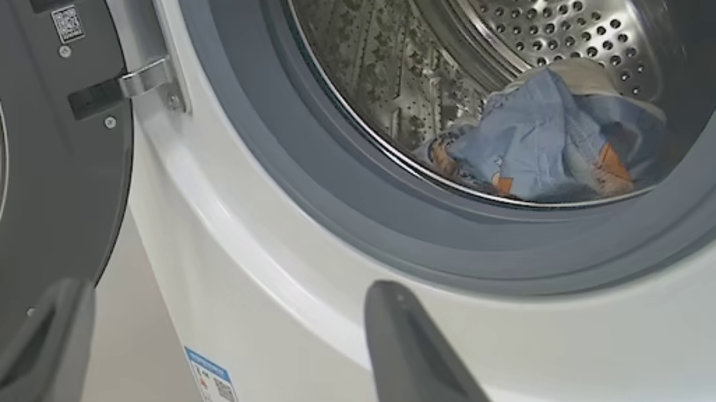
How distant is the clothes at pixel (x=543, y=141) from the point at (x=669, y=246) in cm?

13.4 cm.

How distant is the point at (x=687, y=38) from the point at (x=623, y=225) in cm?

32.6 cm.

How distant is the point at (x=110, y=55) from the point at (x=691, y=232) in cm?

32.9 cm.

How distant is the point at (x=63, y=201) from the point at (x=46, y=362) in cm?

39.0 cm.

